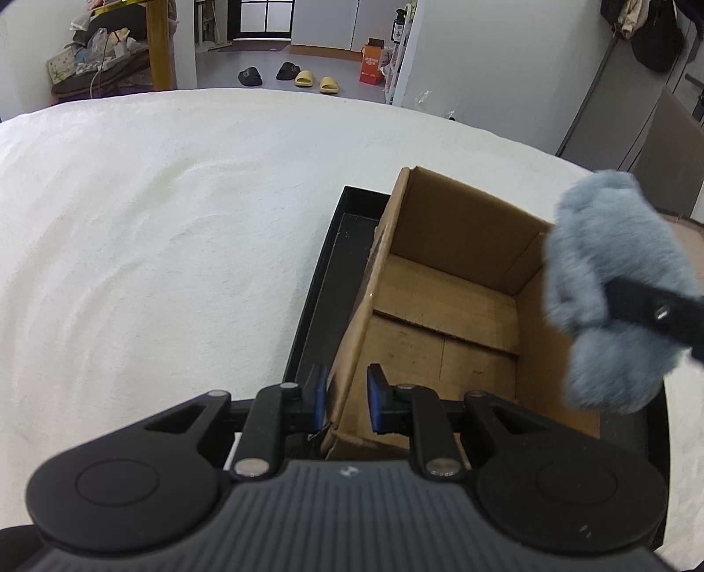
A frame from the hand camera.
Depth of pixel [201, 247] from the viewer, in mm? approx. 306 mm
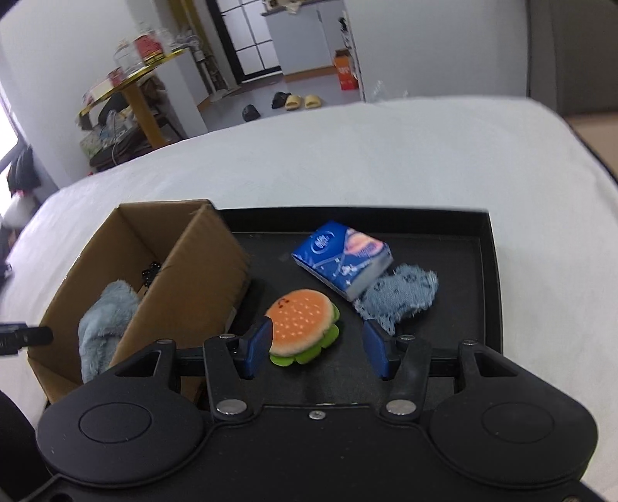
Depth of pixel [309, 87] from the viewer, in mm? approx. 2127 mm
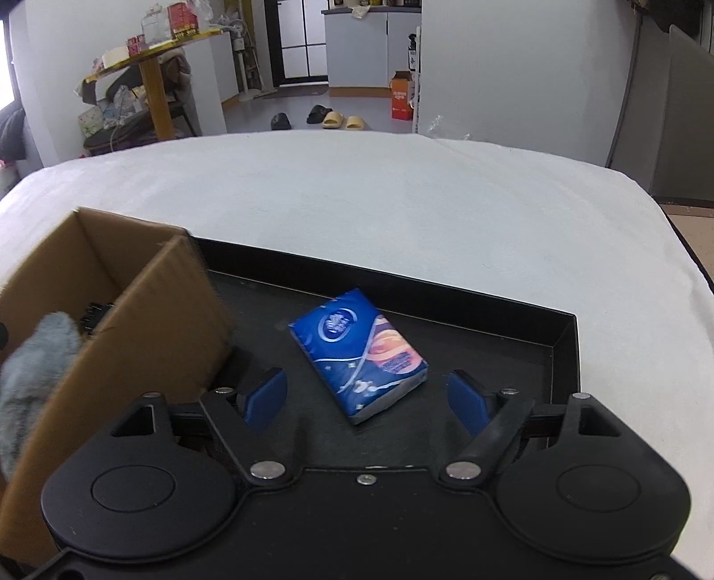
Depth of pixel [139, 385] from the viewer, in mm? approx. 130 mm
